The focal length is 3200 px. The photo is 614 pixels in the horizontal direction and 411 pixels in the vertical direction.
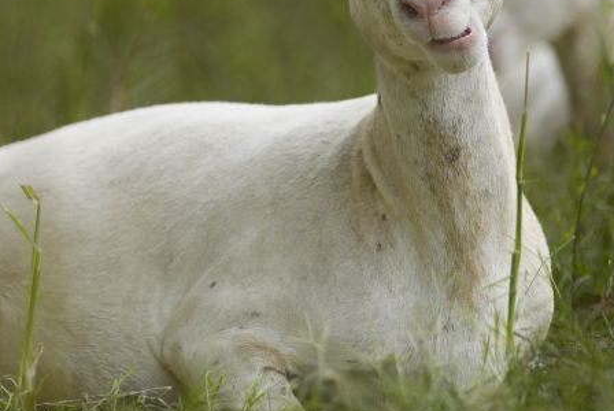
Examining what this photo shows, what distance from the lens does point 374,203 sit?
8214mm

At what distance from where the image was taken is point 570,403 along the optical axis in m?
6.74

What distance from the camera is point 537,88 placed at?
1542 cm

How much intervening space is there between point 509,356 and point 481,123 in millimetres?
704

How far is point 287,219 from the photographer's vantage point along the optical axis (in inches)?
334

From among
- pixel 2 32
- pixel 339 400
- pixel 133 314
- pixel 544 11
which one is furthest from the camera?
pixel 2 32

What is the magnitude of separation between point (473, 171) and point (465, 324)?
0.40 meters

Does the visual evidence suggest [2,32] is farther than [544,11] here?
Yes

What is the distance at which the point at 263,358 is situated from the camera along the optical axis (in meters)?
8.02

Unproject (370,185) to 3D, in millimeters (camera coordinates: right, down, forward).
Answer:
(165, -52, 8299)

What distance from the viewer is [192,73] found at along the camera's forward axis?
16.9 meters

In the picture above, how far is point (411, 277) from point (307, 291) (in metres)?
0.31

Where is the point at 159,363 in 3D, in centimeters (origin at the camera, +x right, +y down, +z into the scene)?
(-41, 44, 881)

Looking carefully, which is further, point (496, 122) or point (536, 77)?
point (536, 77)

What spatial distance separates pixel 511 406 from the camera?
261 inches

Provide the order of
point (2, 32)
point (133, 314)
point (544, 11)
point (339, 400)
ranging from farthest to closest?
point (2, 32)
point (544, 11)
point (133, 314)
point (339, 400)

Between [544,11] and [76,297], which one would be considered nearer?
[76,297]

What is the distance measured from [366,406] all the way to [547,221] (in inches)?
117

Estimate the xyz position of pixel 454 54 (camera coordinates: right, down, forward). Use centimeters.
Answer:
(33, -34, 723)

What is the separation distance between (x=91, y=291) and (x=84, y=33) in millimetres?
4042

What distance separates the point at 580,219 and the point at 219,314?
1.33m

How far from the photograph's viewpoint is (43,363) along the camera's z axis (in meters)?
9.22

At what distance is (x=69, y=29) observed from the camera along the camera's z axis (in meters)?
16.0
